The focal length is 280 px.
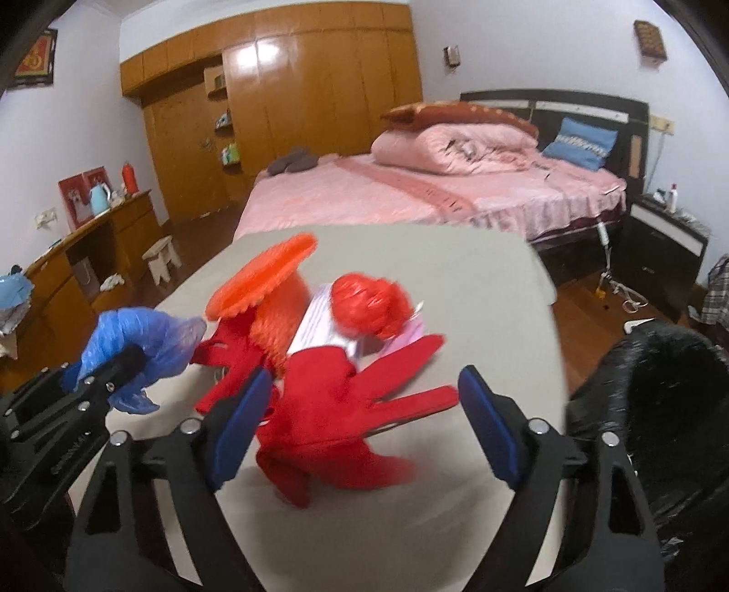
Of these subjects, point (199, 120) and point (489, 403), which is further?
point (199, 120)

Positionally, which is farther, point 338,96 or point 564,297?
point 338,96

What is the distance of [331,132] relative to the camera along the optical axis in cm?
278.9

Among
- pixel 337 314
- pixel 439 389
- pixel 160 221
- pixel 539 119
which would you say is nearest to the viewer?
pixel 439 389

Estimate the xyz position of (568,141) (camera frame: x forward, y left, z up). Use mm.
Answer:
(1149, -1226, 952)

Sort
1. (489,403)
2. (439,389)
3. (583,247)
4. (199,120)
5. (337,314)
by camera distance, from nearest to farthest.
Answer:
(489,403), (439,389), (337,314), (583,247), (199,120)

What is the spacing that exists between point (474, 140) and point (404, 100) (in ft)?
8.183

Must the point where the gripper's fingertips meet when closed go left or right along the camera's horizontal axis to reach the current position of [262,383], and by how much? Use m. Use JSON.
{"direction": "left", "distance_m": 0.042}

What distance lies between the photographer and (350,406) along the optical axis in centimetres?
16.2

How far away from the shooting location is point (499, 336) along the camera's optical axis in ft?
0.801

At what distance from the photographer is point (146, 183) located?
2521 millimetres

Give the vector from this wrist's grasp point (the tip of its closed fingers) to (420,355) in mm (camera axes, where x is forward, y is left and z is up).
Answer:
(74, -40, -6)

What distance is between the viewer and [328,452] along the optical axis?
0.452 feet

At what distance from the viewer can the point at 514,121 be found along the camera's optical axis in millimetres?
985

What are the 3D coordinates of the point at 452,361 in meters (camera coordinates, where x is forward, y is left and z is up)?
(0.230, -0.075, -0.054)

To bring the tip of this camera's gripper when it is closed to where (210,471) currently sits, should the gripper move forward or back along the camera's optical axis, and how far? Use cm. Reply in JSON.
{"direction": "back", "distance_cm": 7.3}

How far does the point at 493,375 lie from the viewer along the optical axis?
21.0cm

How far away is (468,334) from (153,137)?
4.193m

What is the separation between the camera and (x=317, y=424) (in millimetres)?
148

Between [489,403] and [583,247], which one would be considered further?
[583,247]

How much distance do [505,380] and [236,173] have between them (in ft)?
11.446

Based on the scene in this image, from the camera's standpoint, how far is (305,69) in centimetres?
226.7

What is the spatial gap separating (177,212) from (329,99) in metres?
2.472

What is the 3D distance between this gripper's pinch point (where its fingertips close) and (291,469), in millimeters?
79

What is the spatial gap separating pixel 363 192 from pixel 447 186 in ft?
1.002

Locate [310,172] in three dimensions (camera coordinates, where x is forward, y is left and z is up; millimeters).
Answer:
(1557, 340, 770)

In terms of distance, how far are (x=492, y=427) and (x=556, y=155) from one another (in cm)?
182.2
